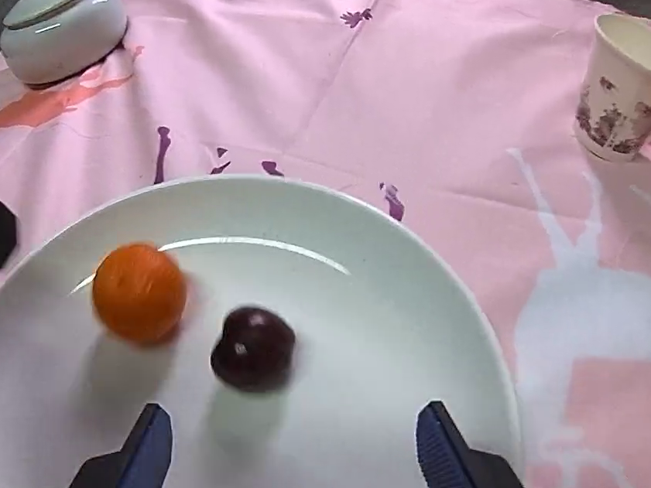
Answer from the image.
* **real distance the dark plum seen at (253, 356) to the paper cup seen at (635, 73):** 25.9 centimeters
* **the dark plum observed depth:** 18.5 centimeters
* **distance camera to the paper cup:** 20.0 centimeters
